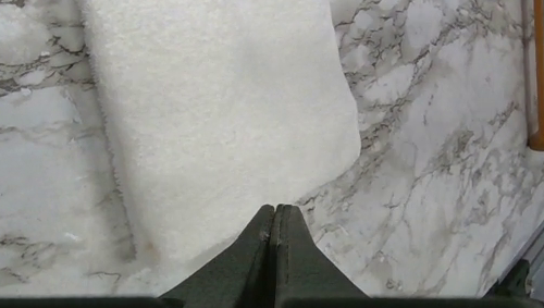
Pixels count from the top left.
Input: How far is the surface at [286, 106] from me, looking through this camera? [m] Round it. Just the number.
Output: 0.27
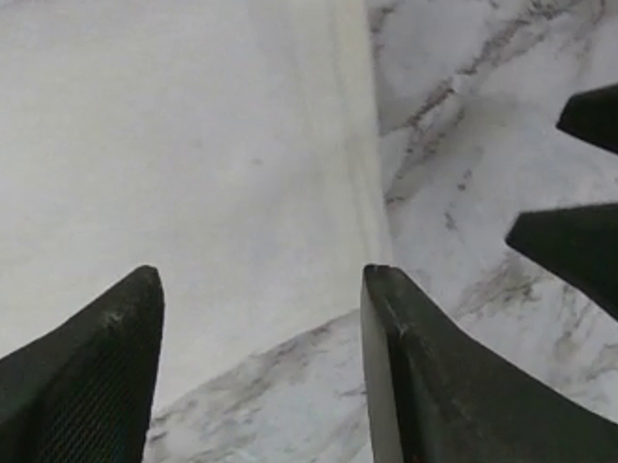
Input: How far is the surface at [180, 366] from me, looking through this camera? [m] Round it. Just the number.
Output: 0.32
